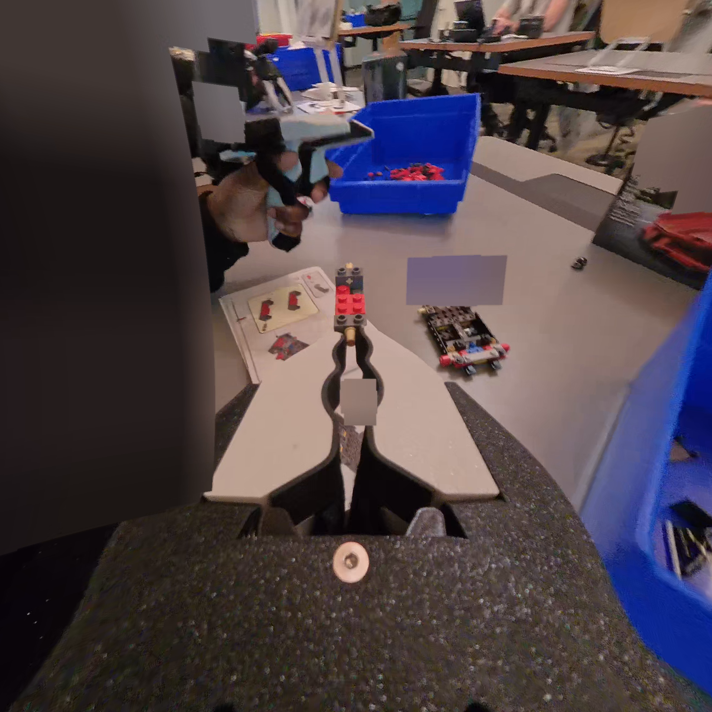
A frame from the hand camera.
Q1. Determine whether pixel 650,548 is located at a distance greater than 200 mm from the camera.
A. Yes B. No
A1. B. No

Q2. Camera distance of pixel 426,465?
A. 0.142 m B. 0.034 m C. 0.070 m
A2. C. 0.070 m

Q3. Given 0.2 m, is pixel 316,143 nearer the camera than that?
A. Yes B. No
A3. B. No

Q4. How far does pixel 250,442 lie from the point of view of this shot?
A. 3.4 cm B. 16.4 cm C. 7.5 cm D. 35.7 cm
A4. C. 7.5 cm

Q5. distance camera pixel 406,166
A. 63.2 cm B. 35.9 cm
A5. A. 63.2 cm

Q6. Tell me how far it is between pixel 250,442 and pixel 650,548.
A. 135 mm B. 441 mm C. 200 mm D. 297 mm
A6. A. 135 mm

